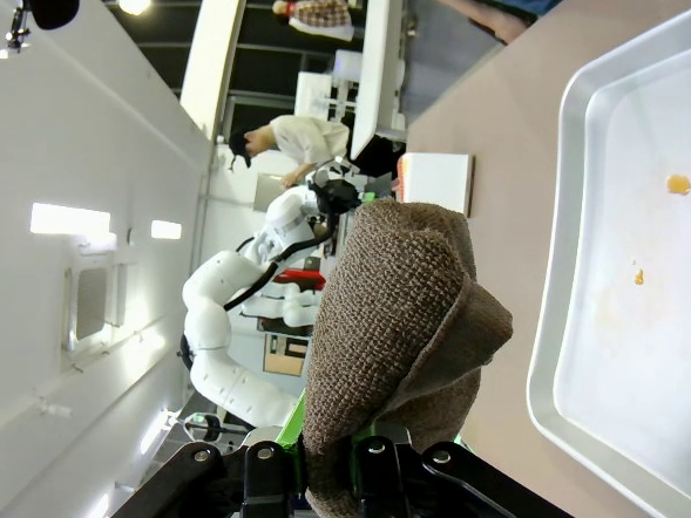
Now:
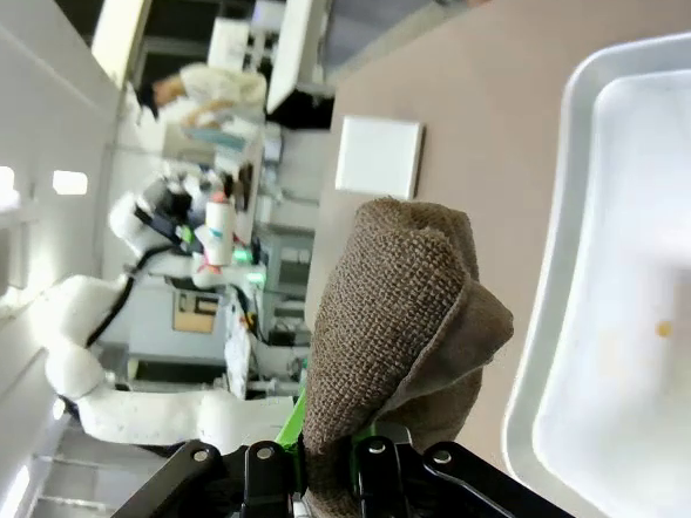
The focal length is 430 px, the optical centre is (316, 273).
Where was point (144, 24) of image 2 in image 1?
[230, 76]
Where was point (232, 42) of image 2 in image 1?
[317, 93]
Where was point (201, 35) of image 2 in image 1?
[287, 89]
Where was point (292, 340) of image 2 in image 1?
hidden
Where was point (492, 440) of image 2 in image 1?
[528, 410]
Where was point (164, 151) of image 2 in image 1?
[256, 203]
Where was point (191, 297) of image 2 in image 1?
[282, 338]
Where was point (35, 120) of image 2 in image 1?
[131, 168]
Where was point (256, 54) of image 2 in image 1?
[340, 105]
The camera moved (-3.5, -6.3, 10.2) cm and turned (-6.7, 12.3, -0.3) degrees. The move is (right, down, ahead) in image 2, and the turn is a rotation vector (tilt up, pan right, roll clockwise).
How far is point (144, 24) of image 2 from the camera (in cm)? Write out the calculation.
In image 1: (230, 76)
Lens distortion: too large to triangulate
Depth by eye ~ 494.3 cm
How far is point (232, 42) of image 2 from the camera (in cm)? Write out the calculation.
In image 1: (317, 93)
Lens distortion: too large to triangulate
Depth by eye ~ 437.6 cm
